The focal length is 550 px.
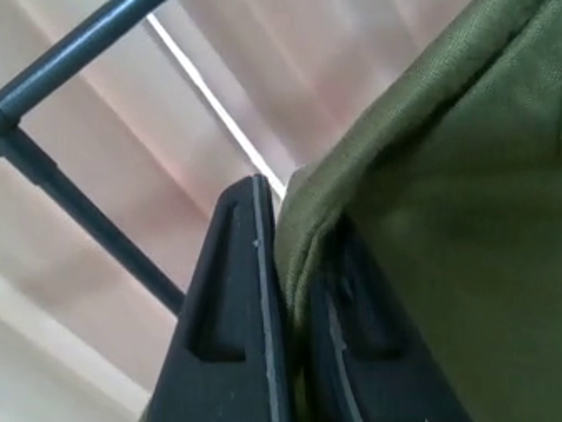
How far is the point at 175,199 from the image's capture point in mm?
703

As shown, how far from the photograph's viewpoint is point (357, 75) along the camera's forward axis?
64.3 cm

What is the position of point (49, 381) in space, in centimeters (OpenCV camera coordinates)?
(-37.3, 27.4, 83.3)

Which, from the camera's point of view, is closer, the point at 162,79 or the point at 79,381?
the point at 162,79

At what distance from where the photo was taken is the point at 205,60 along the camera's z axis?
0.58m

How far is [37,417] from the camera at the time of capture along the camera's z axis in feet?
2.83

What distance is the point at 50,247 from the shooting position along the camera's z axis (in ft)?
2.30

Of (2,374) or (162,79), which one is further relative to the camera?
(2,374)

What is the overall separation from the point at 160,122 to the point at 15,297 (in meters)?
0.34

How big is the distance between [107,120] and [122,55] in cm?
8.8

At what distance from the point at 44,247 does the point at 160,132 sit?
0.23 m

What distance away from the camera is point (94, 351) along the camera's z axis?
0.80 meters

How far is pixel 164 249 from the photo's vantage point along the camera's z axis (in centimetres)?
73.6

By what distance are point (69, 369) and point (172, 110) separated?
47.4 cm

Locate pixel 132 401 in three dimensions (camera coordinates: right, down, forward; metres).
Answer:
(-0.253, 0.322, 0.890)

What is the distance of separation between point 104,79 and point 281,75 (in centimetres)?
19.9

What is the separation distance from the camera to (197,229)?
2.432 feet

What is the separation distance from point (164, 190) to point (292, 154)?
6.78 inches

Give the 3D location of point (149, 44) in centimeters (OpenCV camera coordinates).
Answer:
(-14.2, -17.9, 57.0)

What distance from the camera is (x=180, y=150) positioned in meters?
0.65
